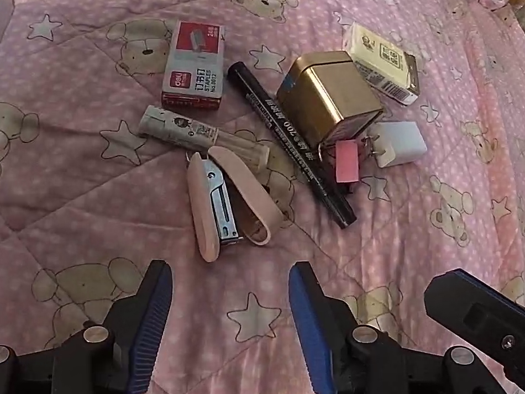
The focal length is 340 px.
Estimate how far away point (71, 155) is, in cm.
18.3
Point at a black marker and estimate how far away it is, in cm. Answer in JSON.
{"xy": [326, 189], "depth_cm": 20.7}
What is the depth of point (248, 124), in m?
0.225
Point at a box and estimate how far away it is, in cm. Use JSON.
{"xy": [194, 70], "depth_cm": 21.2}
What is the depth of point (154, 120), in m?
0.199
